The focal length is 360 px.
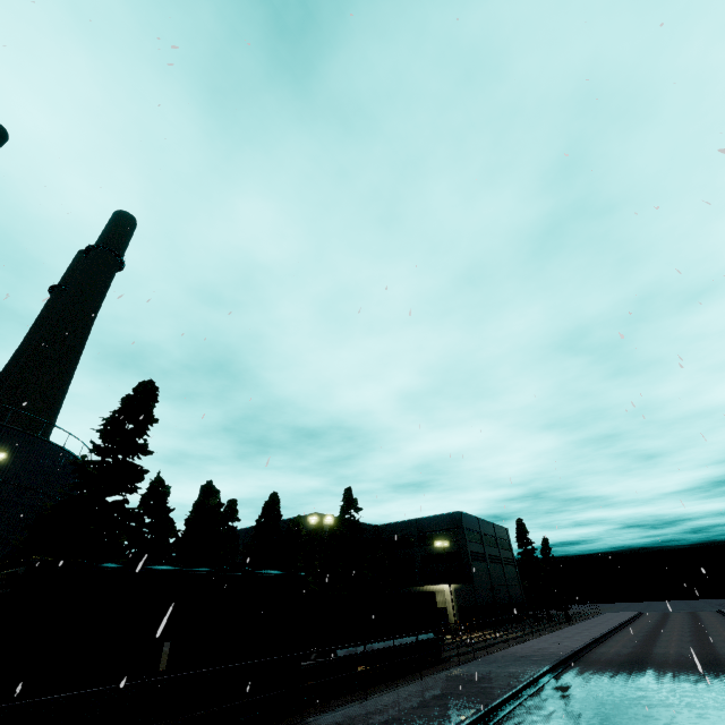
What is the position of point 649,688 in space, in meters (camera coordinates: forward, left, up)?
(16.80, -13.31, -15.09)

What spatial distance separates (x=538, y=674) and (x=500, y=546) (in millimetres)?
53104

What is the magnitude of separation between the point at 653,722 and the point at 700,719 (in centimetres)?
162

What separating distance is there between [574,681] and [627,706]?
5390 mm

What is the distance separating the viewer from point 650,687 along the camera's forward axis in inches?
668

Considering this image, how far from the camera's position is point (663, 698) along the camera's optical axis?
1514cm

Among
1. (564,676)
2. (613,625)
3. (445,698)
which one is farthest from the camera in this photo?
(613,625)

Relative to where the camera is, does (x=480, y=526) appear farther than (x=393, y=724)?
Yes

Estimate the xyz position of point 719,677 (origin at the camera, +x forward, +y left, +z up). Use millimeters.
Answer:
(17922, -17670, -15598)

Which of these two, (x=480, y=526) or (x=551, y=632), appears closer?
(x=551, y=632)

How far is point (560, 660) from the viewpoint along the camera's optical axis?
75.4 ft

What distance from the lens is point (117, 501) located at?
20938mm

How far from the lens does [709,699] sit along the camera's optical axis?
577 inches

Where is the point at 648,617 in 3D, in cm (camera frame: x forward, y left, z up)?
(5634, -4446, -3970)

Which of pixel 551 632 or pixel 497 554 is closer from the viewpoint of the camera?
pixel 551 632

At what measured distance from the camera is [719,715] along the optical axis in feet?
42.0

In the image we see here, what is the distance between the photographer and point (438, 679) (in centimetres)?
1970

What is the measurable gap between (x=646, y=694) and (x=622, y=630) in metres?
34.6

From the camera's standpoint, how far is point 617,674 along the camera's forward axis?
19.8 meters

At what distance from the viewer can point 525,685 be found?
17406 mm

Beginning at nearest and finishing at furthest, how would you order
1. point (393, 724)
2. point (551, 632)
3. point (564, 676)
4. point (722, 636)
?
point (393, 724), point (564, 676), point (722, 636), point (551, 632)

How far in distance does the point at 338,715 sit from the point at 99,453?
62.6ft

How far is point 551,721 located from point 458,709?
3293mm
